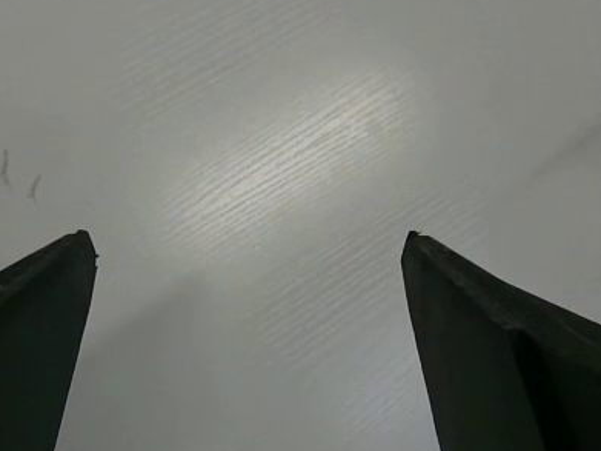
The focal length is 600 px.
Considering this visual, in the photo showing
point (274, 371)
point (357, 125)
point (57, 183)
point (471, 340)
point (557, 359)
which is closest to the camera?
point (557, 359)

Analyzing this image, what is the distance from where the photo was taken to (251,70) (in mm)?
335

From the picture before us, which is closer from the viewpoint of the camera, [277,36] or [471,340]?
[471,340]

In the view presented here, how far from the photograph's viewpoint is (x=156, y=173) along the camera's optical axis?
31.5cm

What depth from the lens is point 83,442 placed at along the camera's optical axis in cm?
29.7

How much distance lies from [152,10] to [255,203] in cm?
12.1

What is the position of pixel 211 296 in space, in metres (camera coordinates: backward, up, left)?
(-0.321, -0.037, 0.047)

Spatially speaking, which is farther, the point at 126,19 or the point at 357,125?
the point at 357,125

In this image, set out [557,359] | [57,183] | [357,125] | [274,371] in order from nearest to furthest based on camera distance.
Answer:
1. [557,359]
2. [57,183]
3. [274,371]
4. [357,125]

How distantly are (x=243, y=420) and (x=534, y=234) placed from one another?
210 millimetres

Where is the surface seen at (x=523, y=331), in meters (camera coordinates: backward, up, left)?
(-0.088, -0.015, -0.032)

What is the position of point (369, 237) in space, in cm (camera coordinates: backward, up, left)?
(-35.0, -0.7, -3.9)

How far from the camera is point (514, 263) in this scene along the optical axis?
0.379 m

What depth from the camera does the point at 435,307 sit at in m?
0.126

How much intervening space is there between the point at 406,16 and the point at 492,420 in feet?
1.040

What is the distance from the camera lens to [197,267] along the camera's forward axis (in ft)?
1.047

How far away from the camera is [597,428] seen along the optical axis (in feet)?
0.218

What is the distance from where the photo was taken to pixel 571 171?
0.398m

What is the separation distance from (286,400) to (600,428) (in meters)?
0.276

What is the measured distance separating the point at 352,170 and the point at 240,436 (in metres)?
0.157

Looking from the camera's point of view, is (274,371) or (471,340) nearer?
(471,340)

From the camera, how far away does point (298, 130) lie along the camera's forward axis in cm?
34.1

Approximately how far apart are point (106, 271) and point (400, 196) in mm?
171
